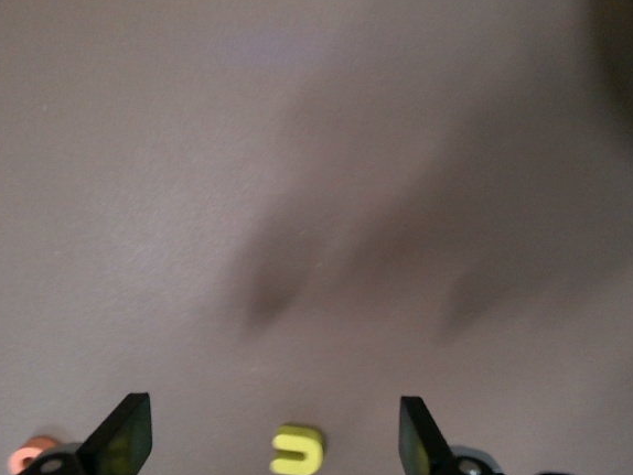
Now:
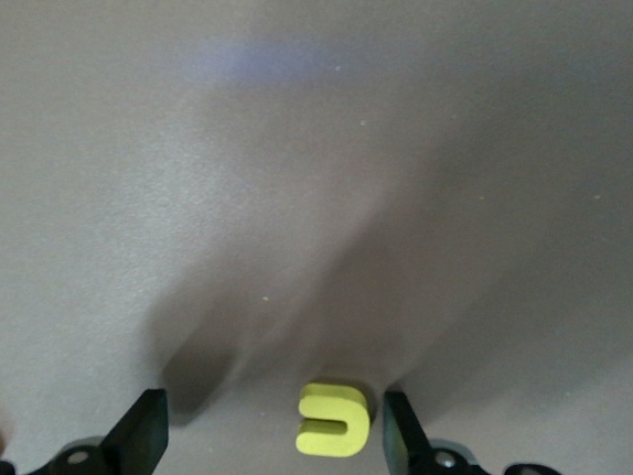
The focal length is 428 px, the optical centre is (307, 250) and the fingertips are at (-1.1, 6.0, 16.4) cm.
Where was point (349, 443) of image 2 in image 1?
[306, 467]
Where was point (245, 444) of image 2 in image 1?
[230, 465]
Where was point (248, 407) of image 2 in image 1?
[233, 434]
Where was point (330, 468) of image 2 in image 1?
out of view
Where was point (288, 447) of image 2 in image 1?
[264, 469]
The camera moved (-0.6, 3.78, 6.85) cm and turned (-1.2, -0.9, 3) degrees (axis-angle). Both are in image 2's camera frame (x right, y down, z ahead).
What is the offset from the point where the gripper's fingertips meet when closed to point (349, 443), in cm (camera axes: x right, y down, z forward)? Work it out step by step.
Same point in image 1: (306, 467)
Lens distortion: small
With the camera's turn undone = (306, 467) rotated by (1.2, 0.9, -3) degrees = (324, 455)
Shift in x = 324 - 349 = -25 px
Pixels from centre = 324 - 307 = 17 px
Depth = (focal length * move right - pixels from centre * move ahead) / shift = (428 * (-0.6) - 17 * 6.85) / (-25) = (-256.8 - 116.45) / (-25) = -373.25 / (-25) = 14.9 cm
Right of the camera = (x - centre x) * depth / focal length = (349 - 307) * 14.9 / 428 = 1.5 cm
Down from the camera = (y - centre y) * depth / focal length = (443 - 250) * 14.9 / 428 = 6.7 cm
Offset = (right, down, depth) - fingertips = (1.5, 6.7, 14.9) - (-1.1, 6.0, 16.4) = (2.6, 0.7, -1.5) cm
Would the fingertips close on that exact spot? maybe
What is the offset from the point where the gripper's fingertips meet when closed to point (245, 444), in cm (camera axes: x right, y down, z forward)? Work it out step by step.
Same point in image 1: (230, 465)
Lens distortion: small
With the camera's turn undone = (230, 465) rotated by (1.2, 0.9, -3) degrees = (249, 457)
Shift in y = 457 - 444 = 13 px
Pixels from centre = 457 - 250 = 207 px
Depth = (focal length * move down - pixels from centre * move ahead) / shift = (428 * 3.78 - 207 * 6.85) / 13 = (1617.84 - 1417.95) / 13 = 199.89 / 13 = 15.4 cm
Right of the camera = (x - centre x) * depth / focal length = (245 - 307) * 15.4 / 428 = -2.2 cm
Down from the camera = (y - centre y) * depth / focal length = (444 - 250) * 15.4 / 428 = 7.0 cm
Offset = (right, down, depth) - fingertips = (-2.2, 7.0, 15.4) - (-1.1, 6.0, 16.4) = (-1.1, 1.0, -1.0) cm
Would the fingertips close on that exact spot? yes
